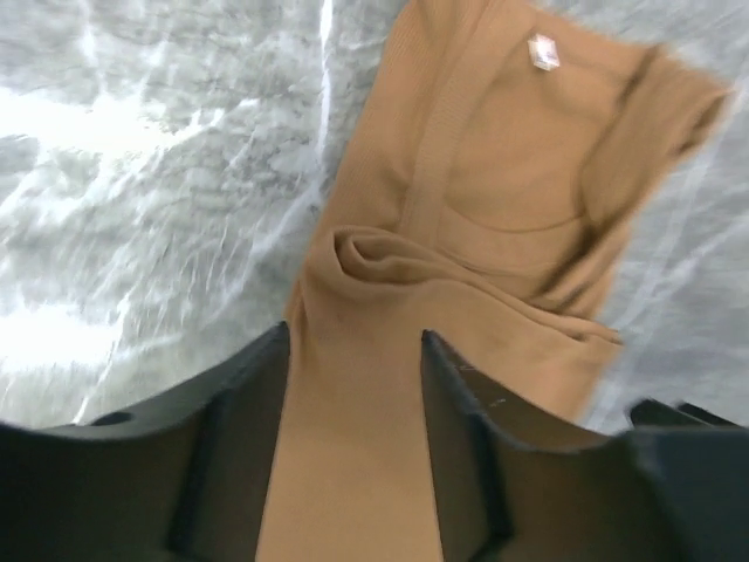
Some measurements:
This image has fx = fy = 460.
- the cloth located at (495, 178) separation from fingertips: 5.4 in
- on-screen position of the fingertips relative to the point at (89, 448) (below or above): above
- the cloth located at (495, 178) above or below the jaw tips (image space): above
